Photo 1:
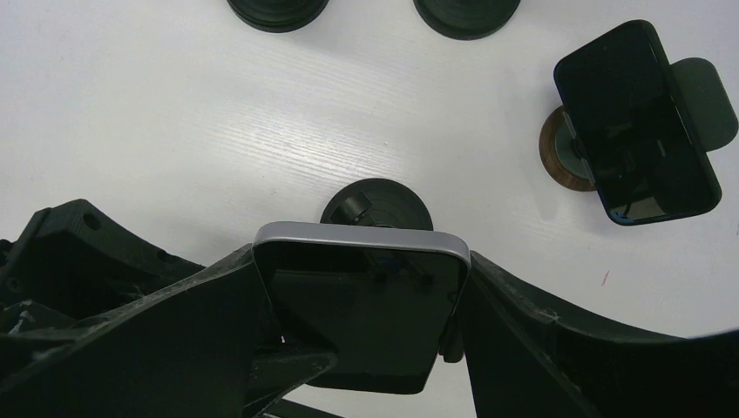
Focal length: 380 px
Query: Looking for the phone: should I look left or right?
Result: right
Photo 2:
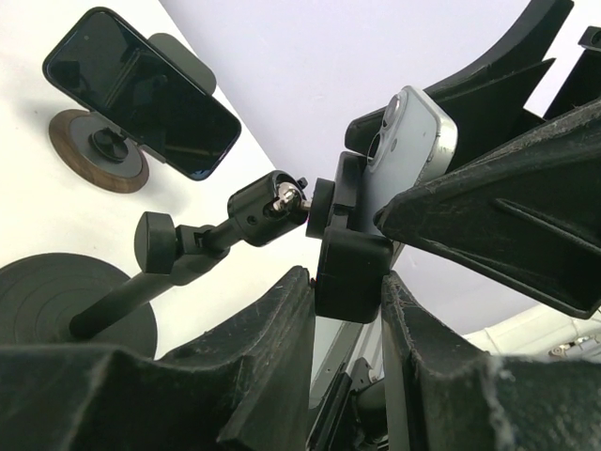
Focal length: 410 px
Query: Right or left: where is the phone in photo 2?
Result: left
